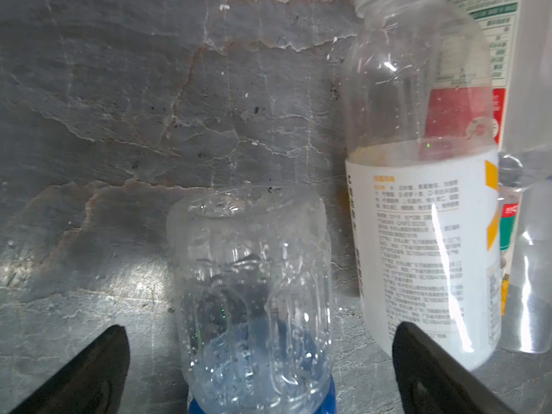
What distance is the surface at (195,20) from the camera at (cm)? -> about 11.8 cm
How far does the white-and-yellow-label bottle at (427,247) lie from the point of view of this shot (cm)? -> about 13.0 cm
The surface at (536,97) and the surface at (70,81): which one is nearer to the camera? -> the surface at (70,81)
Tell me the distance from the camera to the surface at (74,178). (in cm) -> about 11.2 cm
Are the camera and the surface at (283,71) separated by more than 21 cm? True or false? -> false
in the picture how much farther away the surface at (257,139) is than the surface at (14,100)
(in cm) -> about 4.7 cm
